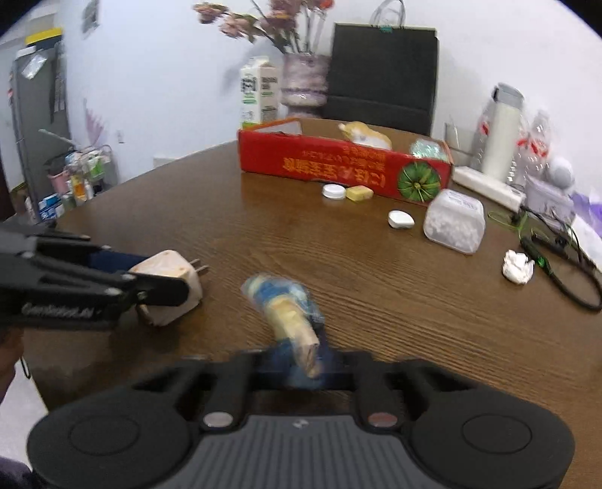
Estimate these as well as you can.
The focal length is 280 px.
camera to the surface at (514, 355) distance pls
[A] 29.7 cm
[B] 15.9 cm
[B] 15.9 cm
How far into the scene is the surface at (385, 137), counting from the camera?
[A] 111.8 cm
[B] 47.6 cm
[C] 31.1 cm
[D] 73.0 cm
[B] 47.6 cm
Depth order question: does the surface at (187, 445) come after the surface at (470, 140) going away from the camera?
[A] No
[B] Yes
[A] No
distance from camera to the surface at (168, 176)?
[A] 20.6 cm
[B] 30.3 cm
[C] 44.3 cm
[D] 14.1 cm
[C] 44.3 cm
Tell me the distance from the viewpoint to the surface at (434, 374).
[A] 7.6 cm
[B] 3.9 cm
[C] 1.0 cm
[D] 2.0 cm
[A] 7.6 cm
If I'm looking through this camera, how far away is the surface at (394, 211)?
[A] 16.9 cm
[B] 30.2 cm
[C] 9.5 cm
[B] 30.2 cm
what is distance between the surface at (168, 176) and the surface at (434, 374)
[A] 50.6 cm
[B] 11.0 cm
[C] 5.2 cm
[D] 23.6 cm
[A] 50.6 cm
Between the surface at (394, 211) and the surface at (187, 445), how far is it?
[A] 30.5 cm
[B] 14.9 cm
[A] 30.5 cm
